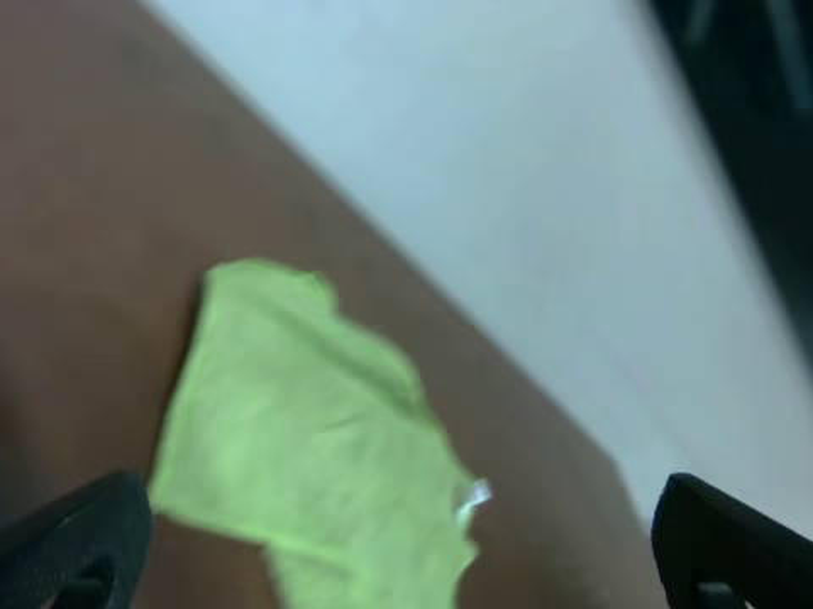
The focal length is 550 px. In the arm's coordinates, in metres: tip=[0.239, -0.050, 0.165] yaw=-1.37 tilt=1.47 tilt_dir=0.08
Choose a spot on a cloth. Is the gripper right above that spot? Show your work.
Cloth: pixel (309, 466)
Going straight down, the gripper lands: below the picture
Offset right in the picture ~ 0.129 m
Offset up in the picture ~ 0.172 m
Picture right, in the arm's axes = (cos(yaw), sin(yaw)) = (cos(-1.37), sin(-1.37)) = (0.199, -0.980)
Picture up, in the arm's axes = (-sin(yaw), cos(yaw)) = (0.980, 0.199)
Move = offset right * picture right + offset up * picture up = 0.129 * (0.199, -0.980) + 0.172 * (0.980, 0.199) = (0.194, -0.092) m
Target = tip + move = (0.239, -0.050) + (0.194, -0.092) = (0.433, -0.142) m
Distance to move = sqrt(0.194**2 + (-0.092)**2) = 0.215 m
Lined up (within 0.02 m)? 0.215 >= 0.02, so no
